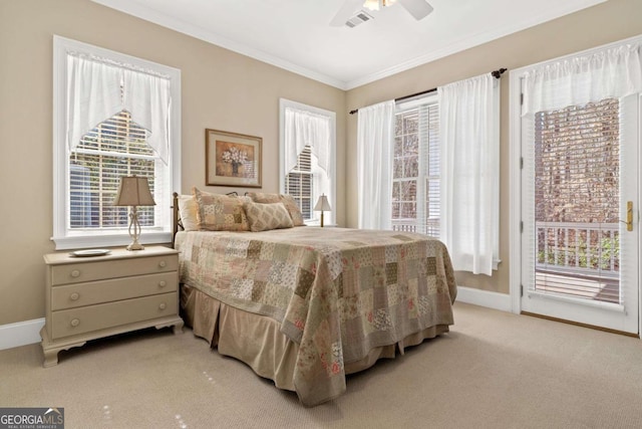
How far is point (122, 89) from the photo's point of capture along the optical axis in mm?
3150

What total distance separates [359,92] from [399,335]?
378 cm

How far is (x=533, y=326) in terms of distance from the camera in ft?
10.3

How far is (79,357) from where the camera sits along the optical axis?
2.42 meters

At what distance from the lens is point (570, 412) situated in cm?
178

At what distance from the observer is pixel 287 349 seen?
6.26 ft

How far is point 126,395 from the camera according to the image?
75.8 inches

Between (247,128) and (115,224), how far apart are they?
5.79 feet

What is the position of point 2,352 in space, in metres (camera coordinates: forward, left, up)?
(2.51, 2.31, -1.00)

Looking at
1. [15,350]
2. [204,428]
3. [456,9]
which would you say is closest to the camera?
[204,428]

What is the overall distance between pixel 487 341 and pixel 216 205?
259 cm

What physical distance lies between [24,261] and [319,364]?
2506 mm

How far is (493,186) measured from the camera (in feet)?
12.0

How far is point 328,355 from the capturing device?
71.0 inches

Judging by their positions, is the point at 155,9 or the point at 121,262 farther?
the point at 155,9

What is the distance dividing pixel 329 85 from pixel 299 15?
1738mm

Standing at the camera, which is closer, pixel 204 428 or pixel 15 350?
pixel 204 428

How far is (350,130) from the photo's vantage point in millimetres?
5234

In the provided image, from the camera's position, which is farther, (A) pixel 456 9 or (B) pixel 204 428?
(A) pixel 456 9

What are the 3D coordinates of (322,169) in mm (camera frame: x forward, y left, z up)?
(5039, -22, 656)

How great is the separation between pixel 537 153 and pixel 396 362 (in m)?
2.51

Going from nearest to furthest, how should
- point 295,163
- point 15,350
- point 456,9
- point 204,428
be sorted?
point 204,428 < point 15,350 < point 456,9 < point 295,163

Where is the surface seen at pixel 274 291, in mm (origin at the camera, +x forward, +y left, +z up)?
(2129, 286, -474)
